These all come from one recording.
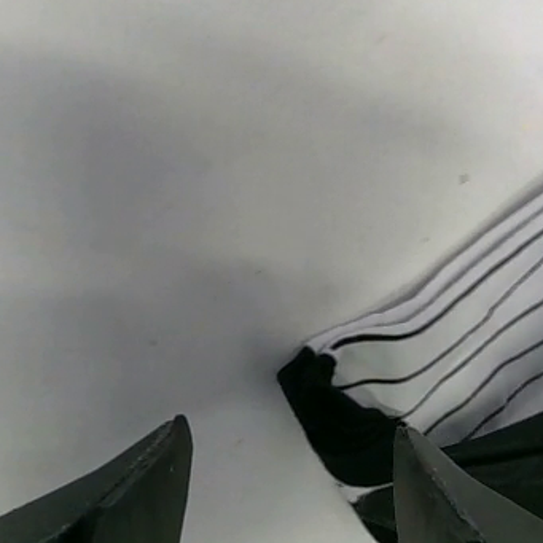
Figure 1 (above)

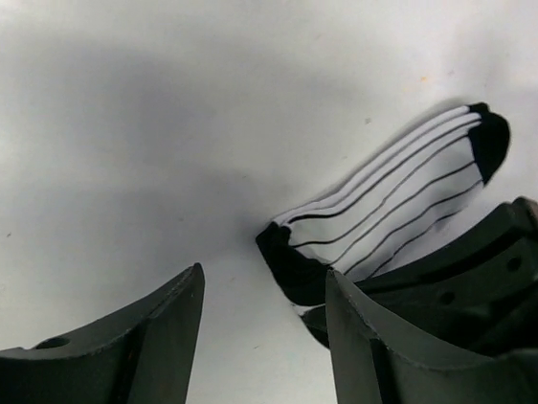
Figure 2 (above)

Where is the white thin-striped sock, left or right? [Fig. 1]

right

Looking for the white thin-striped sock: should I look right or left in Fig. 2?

right

